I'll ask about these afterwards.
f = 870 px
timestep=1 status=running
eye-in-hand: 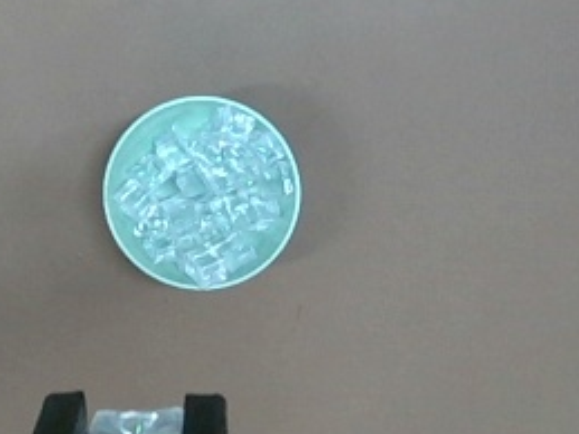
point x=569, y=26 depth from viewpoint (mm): 631
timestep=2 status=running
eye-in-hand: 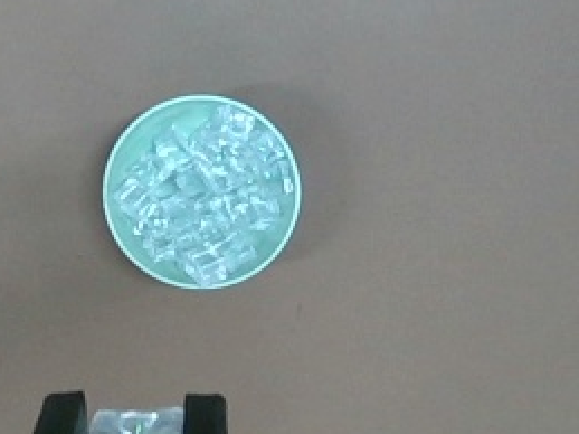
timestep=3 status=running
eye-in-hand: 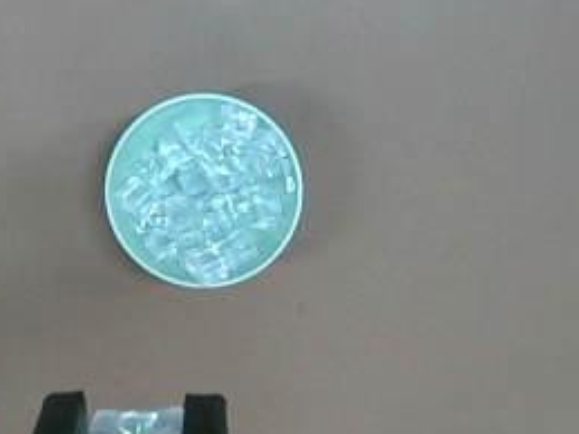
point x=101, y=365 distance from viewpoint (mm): 660
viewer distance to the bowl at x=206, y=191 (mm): 593
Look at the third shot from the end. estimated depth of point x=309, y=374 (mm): 677
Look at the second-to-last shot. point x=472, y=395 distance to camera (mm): 691
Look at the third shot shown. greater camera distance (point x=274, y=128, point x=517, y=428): point x=517, y=428
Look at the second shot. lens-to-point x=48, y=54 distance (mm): 602
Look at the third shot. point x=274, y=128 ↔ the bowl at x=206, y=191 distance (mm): 64
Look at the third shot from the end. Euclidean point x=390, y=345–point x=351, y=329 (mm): 31
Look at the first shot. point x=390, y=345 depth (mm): 677
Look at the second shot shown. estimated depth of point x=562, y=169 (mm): 655
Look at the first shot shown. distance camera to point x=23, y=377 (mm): 658
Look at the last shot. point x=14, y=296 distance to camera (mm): 641
